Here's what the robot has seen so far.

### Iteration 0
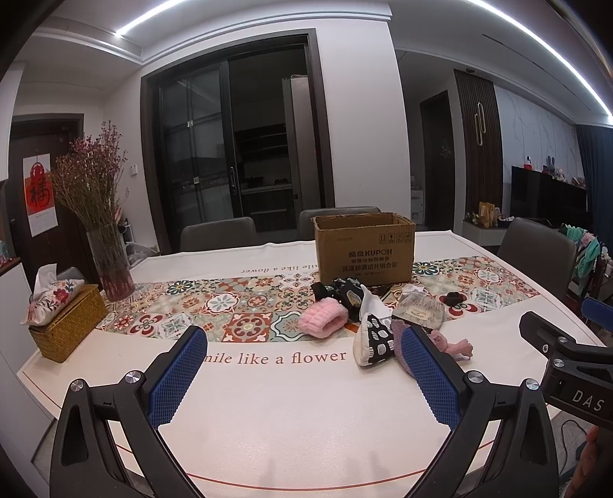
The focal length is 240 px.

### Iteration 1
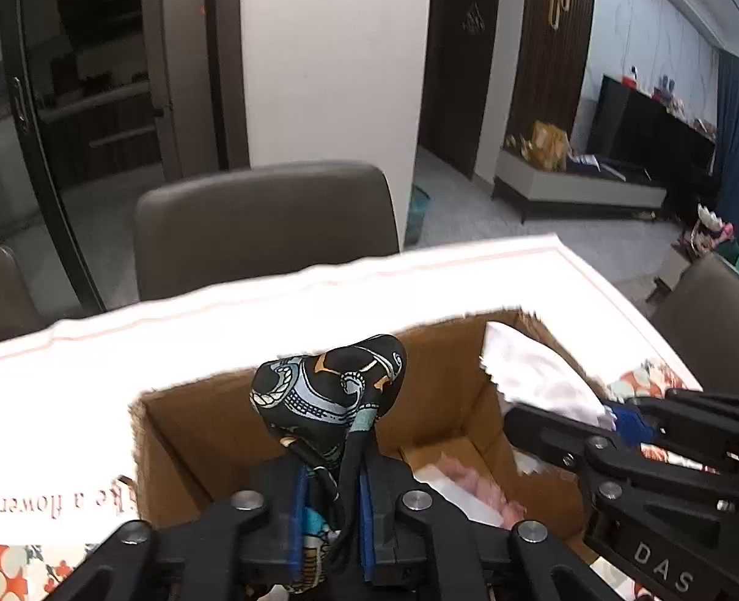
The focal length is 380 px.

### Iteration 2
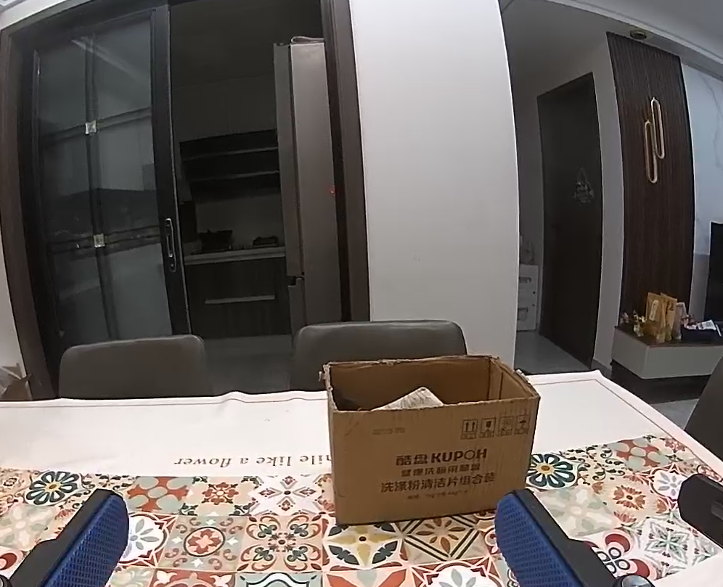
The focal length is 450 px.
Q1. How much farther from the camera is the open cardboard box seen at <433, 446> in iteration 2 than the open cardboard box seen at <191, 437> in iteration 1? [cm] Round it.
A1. 27

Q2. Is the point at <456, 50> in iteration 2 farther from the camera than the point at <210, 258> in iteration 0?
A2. Yes

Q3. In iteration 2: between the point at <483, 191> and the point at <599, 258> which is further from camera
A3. point at <599, 258>

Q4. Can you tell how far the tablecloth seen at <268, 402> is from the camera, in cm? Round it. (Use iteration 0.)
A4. 29

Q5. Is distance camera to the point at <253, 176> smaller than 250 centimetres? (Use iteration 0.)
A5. No

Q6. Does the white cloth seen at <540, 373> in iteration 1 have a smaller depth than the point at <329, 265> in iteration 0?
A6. Yes

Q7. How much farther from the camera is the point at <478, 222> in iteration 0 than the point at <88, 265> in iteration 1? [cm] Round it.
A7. 48

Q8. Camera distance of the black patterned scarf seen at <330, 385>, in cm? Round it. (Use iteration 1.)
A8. 9

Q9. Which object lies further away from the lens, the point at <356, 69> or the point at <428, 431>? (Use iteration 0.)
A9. point at <356, 69>

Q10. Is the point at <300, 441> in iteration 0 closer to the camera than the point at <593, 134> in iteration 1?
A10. Yes

